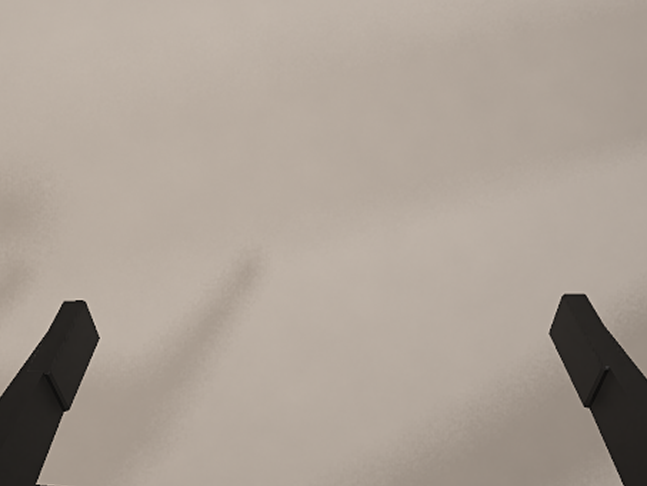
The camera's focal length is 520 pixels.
If I'm looking through this camera, how far away is point (x=83, y=449)?
A. 0.349 m B. 0.700 m C. 0.174 m
A
What's the camera's distance to point (x=156, y=450)?
A. 1.512 m B. 0.358 m C. 0.735 m
B
is point (x=646, y=255) nearer to camera compared to point (x=456, y=70)
A. Yes B. No
B
